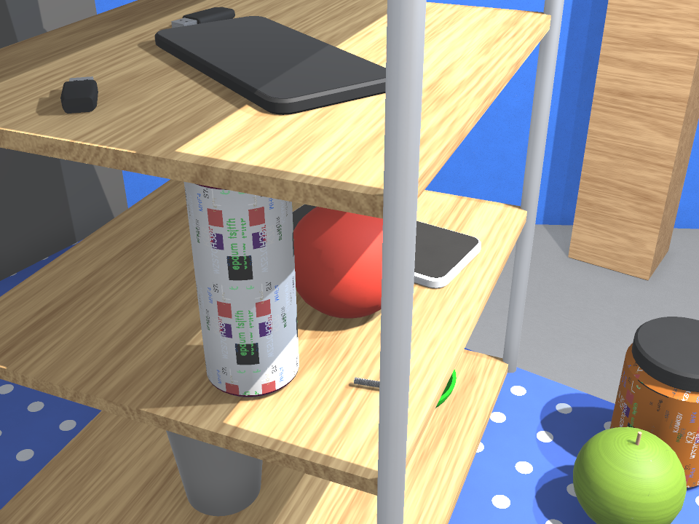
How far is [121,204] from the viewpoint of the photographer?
0.976 metres

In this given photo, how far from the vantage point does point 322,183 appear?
0.322m

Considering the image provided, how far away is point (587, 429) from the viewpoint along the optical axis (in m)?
0.658

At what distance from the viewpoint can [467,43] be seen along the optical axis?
0.500 meters

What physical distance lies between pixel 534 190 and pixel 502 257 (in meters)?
0.083

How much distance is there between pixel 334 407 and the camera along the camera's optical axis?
1.431ft

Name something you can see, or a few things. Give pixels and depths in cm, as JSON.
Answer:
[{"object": "plug", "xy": [204, 17], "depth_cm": 53.1}, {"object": "can", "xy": [245, 288], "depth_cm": 40.3}]

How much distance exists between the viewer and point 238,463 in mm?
542

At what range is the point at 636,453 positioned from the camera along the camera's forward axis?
538 mm

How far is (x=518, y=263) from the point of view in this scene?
0.665m

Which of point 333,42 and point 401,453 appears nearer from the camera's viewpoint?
point 401,453

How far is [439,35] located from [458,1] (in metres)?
2.147

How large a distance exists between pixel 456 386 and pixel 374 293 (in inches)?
9.64

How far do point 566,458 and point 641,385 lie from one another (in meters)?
0.095

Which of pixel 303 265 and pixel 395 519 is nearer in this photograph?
pixel 395 519

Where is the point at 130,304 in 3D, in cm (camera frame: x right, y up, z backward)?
(-14.4, -2.8, -52.5)

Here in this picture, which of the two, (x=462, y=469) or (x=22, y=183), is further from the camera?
(x=22, y=183)

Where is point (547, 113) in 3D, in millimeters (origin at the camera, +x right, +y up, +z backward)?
(149, 111, -599)
